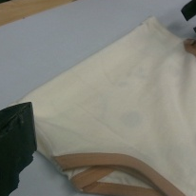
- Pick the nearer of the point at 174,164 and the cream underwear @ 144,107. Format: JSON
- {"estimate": "point at 174,164"}
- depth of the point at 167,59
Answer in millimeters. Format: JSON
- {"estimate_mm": 297}
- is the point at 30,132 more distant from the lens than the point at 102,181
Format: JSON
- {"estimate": false}
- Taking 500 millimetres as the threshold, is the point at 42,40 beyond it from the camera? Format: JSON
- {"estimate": false}
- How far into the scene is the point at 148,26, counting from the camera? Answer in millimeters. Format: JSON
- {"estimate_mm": 356}
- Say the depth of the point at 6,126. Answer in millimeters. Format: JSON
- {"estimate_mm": 73}
